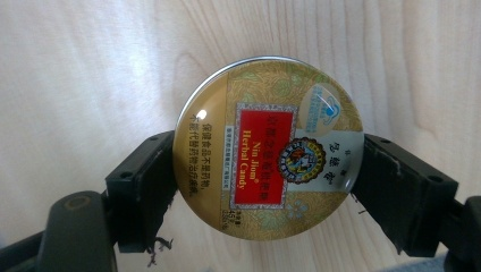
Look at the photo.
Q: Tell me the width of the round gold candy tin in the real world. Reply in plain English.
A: Something like 6.6 cm.
